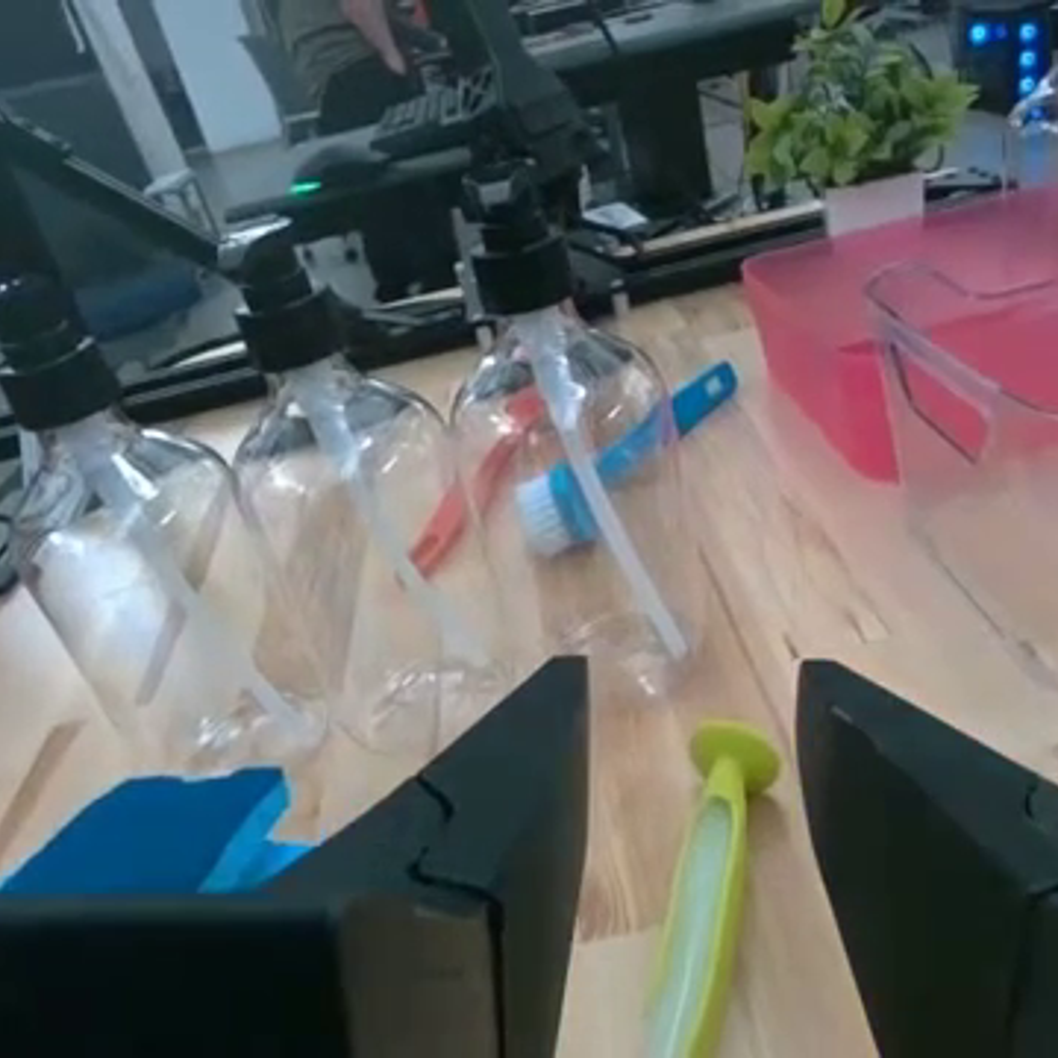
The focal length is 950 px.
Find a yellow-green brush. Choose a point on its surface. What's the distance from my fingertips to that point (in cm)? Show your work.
Where the fingertips would meet: pixel (686, 693), depth ≈ 10.9 cm
Yellow-green brush: pixel (692, 877), depth ≈ 27.0 cm
Forward = object depth - fingertip depth = 27.0 - 10.9 = 16.1 cm
Right of the fingertips ≈ 1.7 cm
Down from the fingertips ≈ 8.0 cm
Distance = sqrt(forward^2 + right^2 + down^2) = sqrt(16.1^2 + 1.7^2 + 8.0^2) = 18.1 cm
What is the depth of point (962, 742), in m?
0.081
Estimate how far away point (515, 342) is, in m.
0.310
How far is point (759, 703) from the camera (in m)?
0.343
